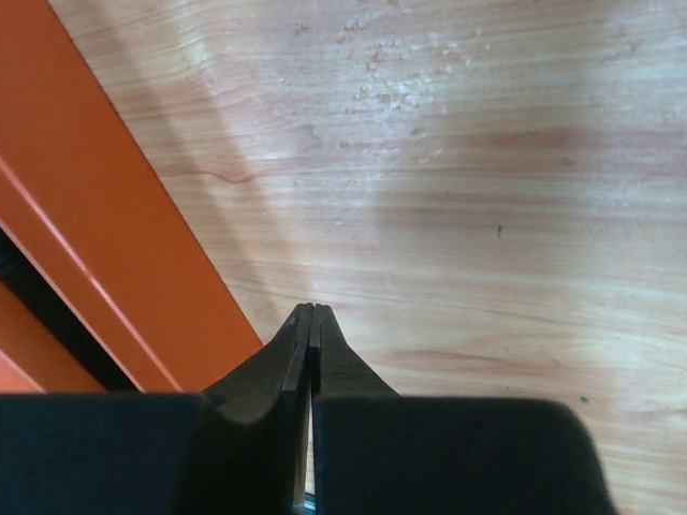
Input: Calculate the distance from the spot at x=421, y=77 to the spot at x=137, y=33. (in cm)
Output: 9.9 cm
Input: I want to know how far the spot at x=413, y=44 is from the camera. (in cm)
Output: 12.5 cm
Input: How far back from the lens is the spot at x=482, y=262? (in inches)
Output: 6.3 in
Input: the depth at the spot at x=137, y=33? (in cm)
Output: 15.5 cm
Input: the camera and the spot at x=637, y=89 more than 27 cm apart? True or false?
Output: False
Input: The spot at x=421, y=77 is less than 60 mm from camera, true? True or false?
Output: False
